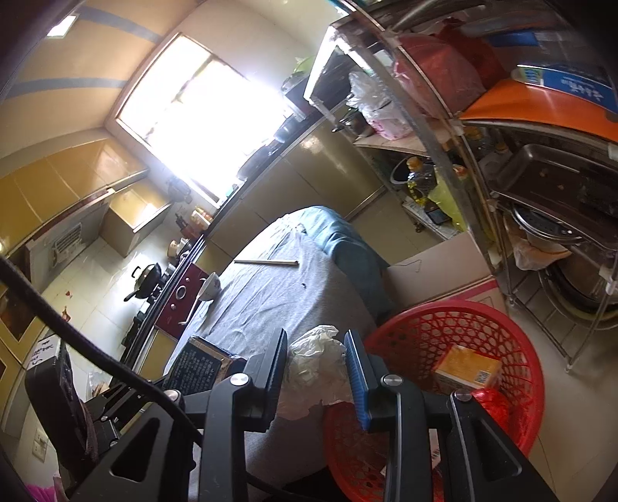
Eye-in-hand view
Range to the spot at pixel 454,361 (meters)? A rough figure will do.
0.24
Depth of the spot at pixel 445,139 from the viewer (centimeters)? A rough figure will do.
36
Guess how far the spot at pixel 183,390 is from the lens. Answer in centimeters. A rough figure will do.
17
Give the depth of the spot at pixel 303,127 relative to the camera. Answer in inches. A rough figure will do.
57
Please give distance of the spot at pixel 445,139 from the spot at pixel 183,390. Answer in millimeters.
555
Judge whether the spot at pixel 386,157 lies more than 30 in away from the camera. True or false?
true
